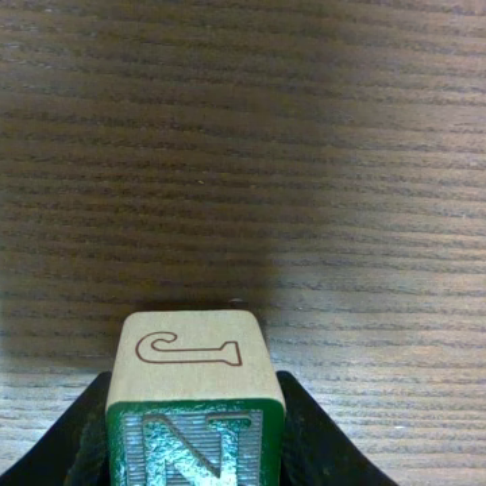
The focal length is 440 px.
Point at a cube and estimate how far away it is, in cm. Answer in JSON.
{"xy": [193, 405], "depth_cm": 7.2}
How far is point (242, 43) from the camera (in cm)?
9.0
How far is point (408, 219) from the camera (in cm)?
10.2
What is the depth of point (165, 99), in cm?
9.2
